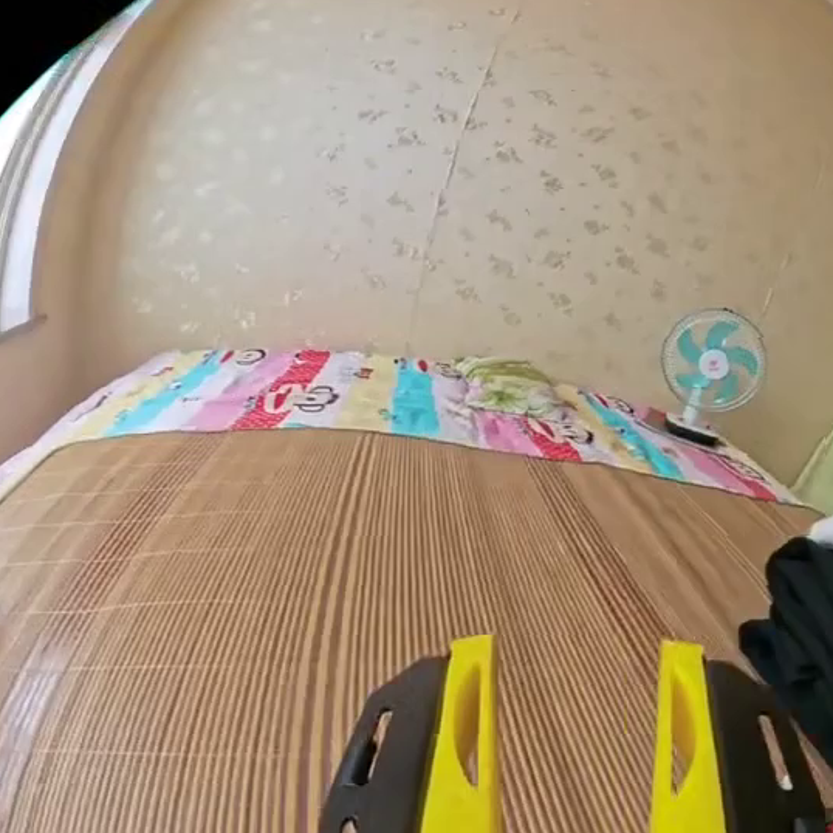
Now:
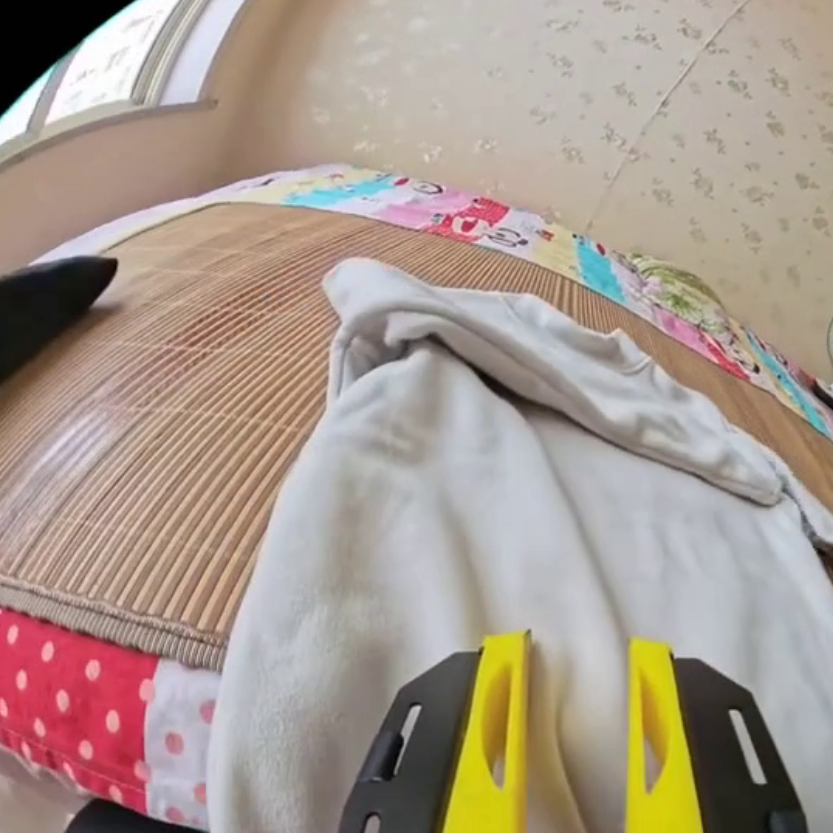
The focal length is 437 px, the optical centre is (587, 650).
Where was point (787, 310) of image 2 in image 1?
[617, 359]
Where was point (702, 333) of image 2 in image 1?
[528, 423]
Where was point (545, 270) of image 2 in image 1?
[351, 431]
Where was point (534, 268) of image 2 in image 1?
[339, 430]
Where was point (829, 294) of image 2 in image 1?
[652, 330]
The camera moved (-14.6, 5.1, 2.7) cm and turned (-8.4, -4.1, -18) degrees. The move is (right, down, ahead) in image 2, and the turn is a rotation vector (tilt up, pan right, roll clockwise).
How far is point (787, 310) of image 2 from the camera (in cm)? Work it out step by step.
Match in image 1: (617, 359)
Lens distortion: too large to triangulate
Estimated depth ≈ 110.9 cm
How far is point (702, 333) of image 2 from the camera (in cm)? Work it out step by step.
Match in image 1: (528, 423)
Lens distortion: too large to triangulate
Estimated depth ≈ 84.4 cm
